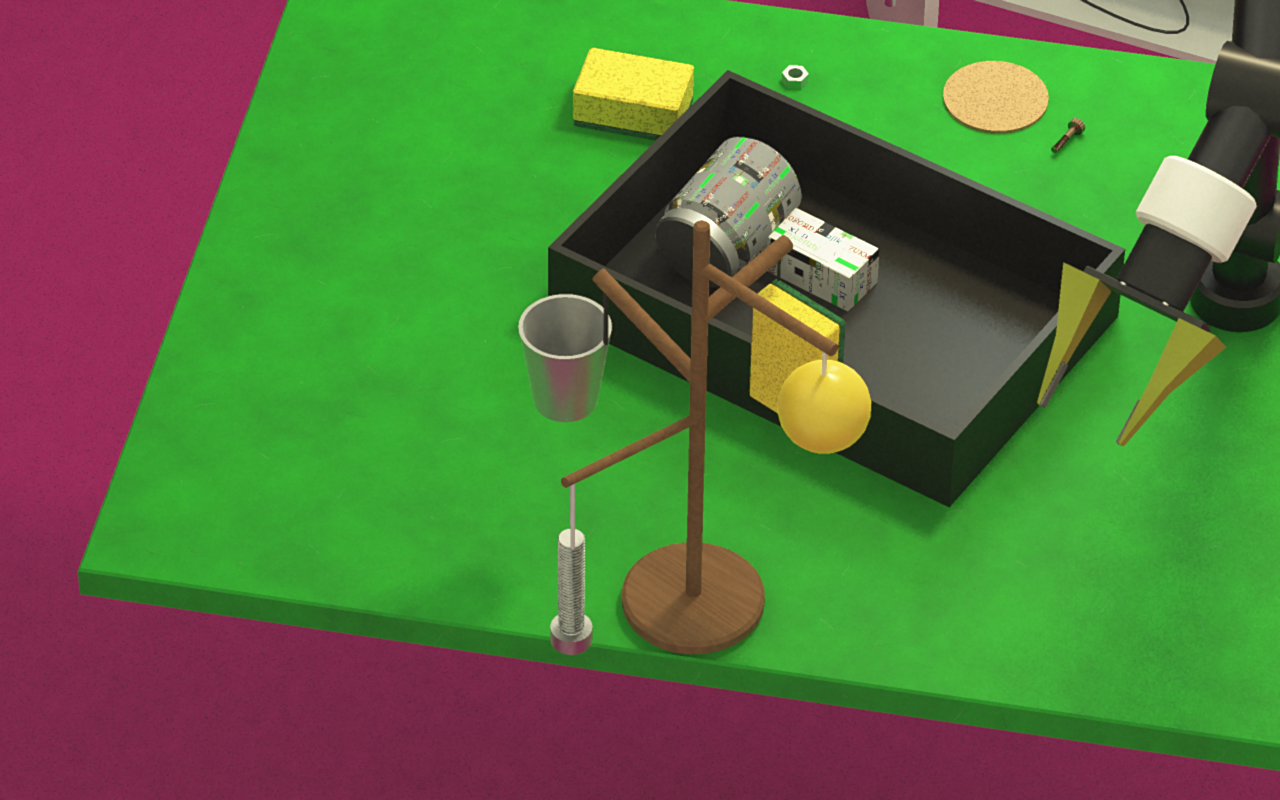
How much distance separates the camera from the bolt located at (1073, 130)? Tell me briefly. Depth: 4.26 m.
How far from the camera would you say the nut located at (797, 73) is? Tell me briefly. Roughly 4.32 m.
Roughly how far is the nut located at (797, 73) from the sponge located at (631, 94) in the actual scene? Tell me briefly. Roughly 0.16 m.
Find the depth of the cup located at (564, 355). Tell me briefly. The depth is 3.85 m.
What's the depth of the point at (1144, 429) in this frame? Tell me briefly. About 4.03 m from the camera.
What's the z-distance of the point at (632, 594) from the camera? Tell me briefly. Estimated at 3.88 m.
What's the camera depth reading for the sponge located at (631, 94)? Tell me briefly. The depth is 4.24 m.
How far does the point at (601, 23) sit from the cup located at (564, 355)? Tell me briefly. I get 0.60 m.
